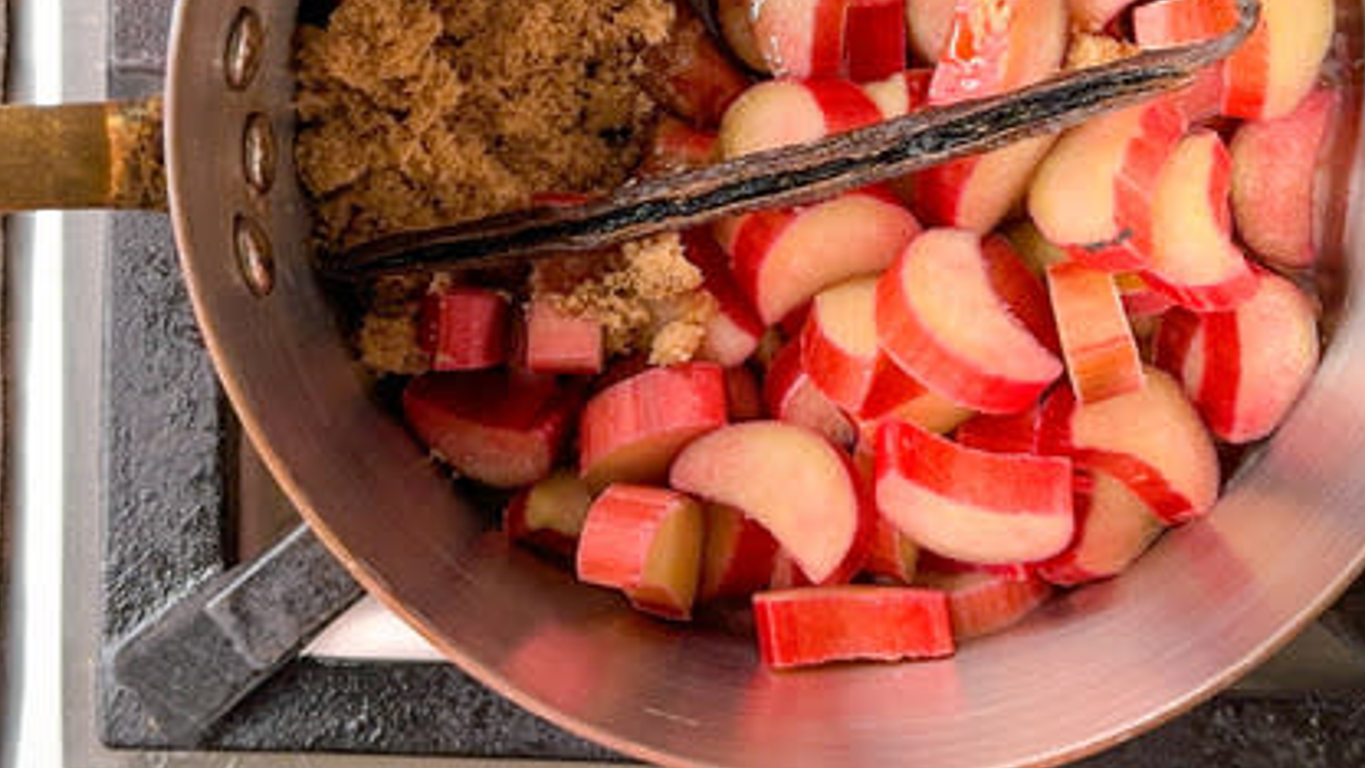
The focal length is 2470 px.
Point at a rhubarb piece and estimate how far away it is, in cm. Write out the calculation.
Position in the image: (851, 625)
Edge pixels: (756, 628), (946, 621)
Size in the image = sqrt((946 - 756)^2 + (628 - 621)^2) = 190 px
True size: about 2.7 cm
Distance from the camera = focal length * true size / size in the image = 2470 * 2.7 / 190 = 35.1 cm
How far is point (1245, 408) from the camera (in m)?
0.35
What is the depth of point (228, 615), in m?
0.36
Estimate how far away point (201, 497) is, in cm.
36.3
